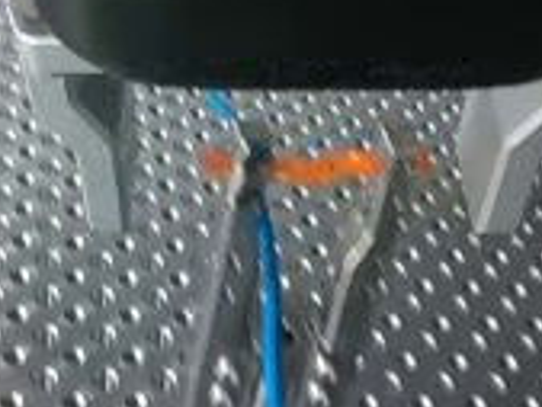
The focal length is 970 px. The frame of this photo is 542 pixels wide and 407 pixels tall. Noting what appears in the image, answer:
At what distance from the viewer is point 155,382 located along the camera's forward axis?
0.33 m

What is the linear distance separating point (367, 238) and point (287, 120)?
31.4 cm

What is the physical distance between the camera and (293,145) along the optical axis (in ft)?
1.52

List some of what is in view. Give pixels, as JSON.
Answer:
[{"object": "blue cable", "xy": [271, 328]}]

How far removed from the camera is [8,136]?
0.43 m

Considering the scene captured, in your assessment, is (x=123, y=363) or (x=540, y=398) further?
(x=540, y=398)

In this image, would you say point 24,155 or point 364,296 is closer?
point 364,296

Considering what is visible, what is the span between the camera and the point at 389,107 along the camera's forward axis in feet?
1.67

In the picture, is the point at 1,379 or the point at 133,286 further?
the point at 133,286

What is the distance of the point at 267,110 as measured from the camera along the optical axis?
0.48 meters

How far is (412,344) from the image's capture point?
36.9 cm

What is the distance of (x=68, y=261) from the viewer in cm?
37.0

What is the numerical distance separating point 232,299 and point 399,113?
1.138 ft

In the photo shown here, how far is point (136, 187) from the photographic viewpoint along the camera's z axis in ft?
1.36

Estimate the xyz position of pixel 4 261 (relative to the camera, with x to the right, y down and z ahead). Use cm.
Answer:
(-10.0, 2.2, 36.5)

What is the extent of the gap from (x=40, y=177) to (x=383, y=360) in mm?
162

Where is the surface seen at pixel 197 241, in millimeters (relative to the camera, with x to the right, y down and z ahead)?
(-30, 16, 394)
